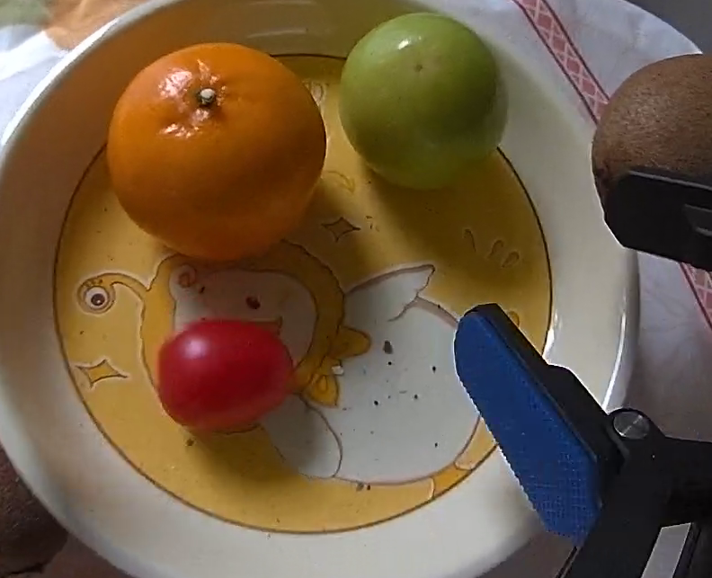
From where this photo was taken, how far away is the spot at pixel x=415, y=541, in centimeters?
14.3 centimeters
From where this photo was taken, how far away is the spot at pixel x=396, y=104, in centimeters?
14.7 centimeters
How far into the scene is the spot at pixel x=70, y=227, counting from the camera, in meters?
0.155 meters
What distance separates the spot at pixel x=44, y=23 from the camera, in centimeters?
37.5 centimeters
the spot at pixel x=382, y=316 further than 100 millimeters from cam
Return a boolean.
True
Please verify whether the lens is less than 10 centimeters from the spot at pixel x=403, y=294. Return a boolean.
False
